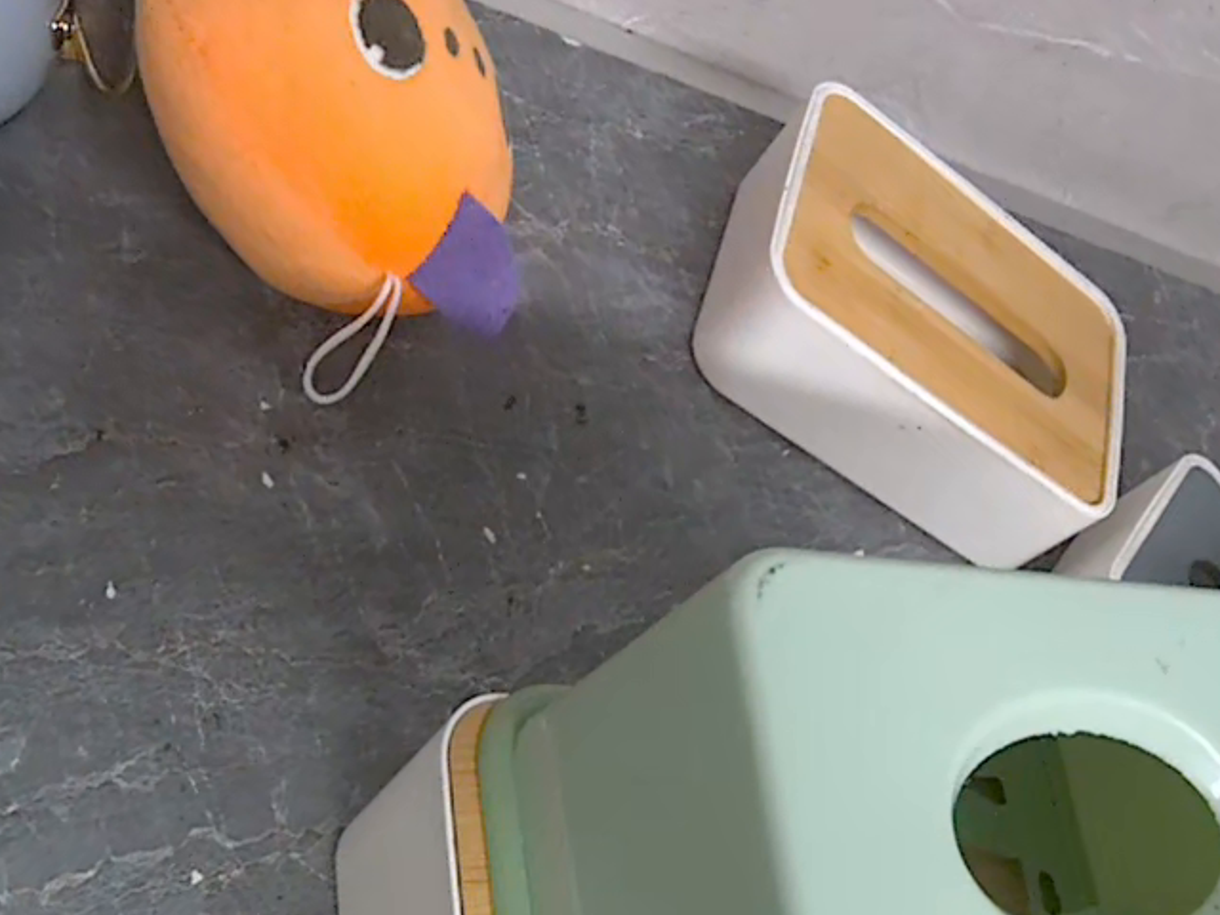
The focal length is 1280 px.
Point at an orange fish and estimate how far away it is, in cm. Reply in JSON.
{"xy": [302, 21], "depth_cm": 34.1}
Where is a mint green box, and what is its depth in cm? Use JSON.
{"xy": [936, 896], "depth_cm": 22.4}
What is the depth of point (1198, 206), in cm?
76.2
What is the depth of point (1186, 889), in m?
0.302
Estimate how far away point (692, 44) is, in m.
0.601
